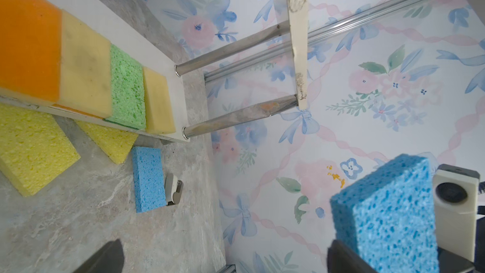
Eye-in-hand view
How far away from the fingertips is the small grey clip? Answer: 0.427 metres.
